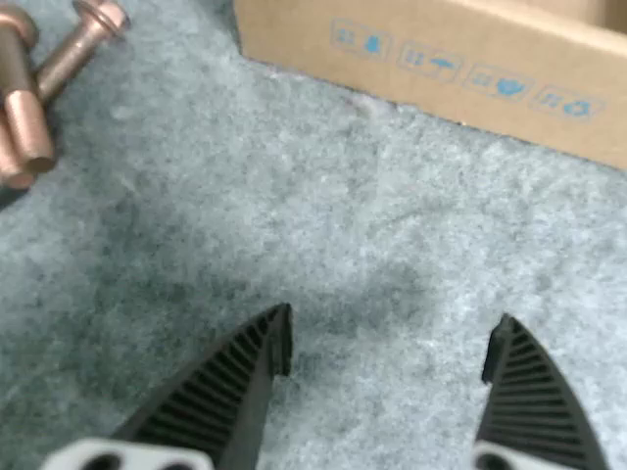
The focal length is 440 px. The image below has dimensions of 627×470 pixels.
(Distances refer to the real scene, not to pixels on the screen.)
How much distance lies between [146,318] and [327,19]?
10.8 cm

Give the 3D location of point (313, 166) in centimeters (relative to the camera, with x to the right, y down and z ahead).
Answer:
(-0.4, -2.4, 15.5)

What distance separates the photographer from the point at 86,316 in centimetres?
13.8

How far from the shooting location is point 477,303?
147 mm

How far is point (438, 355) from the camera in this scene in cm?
14.2

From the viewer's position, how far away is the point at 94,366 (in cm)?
13.5

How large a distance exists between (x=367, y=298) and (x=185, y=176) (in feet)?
0.244

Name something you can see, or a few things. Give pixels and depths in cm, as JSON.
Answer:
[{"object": "cardboard box", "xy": [440, 59], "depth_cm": 13.5}]

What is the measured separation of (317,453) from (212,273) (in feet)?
0.212

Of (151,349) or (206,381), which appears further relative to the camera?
(151,349)

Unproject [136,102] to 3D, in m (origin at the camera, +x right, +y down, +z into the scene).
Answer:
(-0.067, -0.047, 0.158)

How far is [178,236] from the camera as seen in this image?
0.146 m

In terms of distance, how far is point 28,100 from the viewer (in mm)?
138

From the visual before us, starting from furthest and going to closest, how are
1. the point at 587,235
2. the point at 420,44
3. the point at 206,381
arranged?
the point at 587,235, the point at 420,44, the point at 206,381

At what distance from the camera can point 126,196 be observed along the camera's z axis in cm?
14.9

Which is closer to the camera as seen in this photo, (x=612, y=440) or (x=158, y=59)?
(x=612, y=440)

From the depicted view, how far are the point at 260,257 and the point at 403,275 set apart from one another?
48 millimetres

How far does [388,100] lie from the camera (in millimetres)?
162
